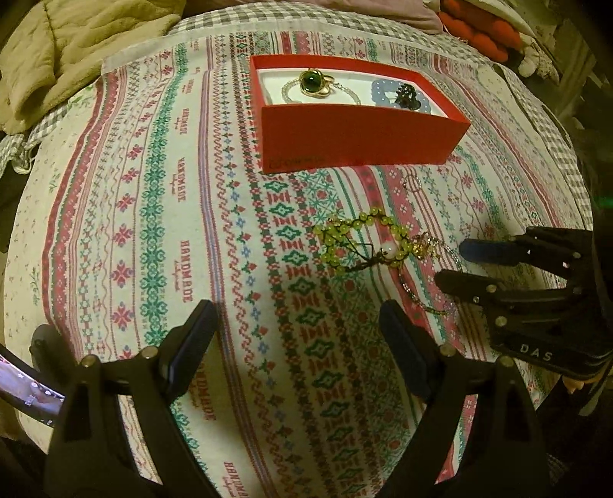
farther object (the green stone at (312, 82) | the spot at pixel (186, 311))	The green stone at (312, 82).
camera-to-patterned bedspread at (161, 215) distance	14.5 cm.
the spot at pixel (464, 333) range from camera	12.7 cm.
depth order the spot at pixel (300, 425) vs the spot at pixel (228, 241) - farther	The spot at pixel (228, 241).
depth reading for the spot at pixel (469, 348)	12.2 cm.
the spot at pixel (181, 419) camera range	9.5 cm.
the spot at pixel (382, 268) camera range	14.4 cm.
